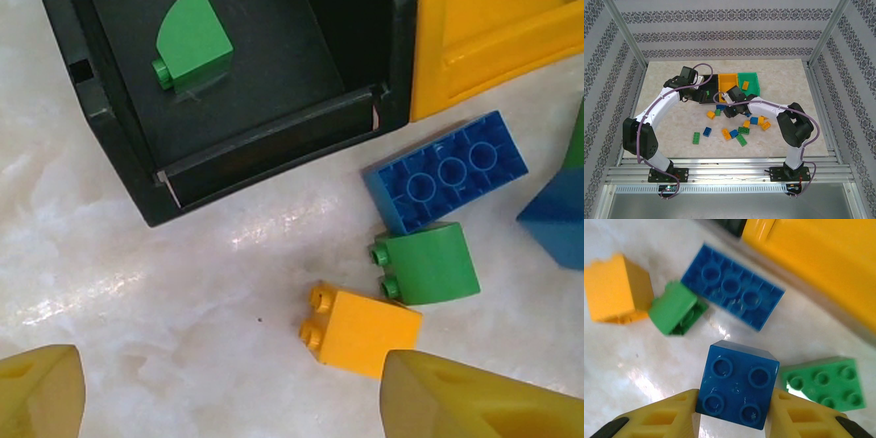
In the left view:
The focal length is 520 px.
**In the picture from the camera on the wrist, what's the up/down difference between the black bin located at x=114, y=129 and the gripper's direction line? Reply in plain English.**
Just 12 mm up.

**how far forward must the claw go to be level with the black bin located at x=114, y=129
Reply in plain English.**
Roughly 96 mm.

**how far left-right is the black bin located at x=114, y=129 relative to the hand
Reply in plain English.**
Around 40 mm left.

